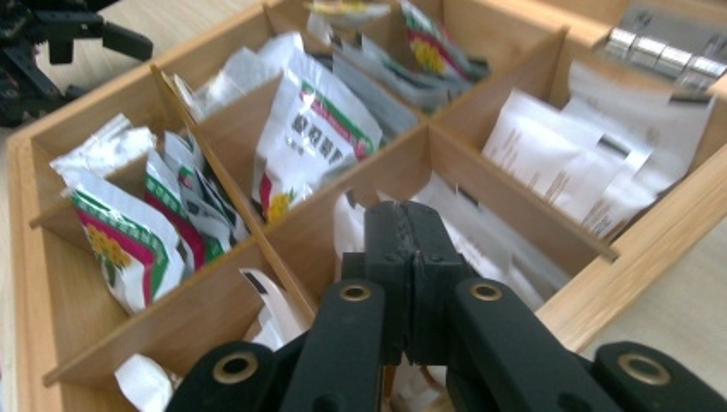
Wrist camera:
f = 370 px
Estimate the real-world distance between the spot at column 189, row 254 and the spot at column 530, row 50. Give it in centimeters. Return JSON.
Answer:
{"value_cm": 14.4}
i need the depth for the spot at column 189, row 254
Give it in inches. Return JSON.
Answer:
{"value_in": 4.9}
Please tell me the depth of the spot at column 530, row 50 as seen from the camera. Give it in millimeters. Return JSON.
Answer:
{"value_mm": 141}
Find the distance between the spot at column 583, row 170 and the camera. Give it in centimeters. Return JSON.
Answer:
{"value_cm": 12.8}
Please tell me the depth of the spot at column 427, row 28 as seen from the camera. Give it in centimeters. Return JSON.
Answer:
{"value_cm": 16.6}
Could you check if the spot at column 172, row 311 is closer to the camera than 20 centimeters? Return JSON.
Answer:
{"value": true}
